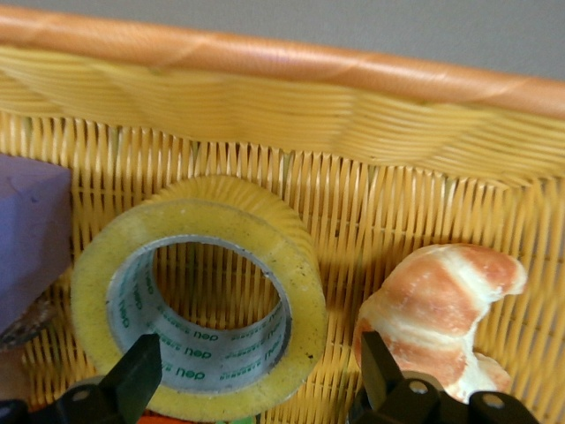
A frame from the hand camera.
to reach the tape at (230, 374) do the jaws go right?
No
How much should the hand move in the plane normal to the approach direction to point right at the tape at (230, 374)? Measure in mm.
Left 16 mm / down 23 mm
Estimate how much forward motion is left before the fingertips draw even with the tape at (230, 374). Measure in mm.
7 mm
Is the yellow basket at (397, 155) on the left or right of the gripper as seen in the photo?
Right
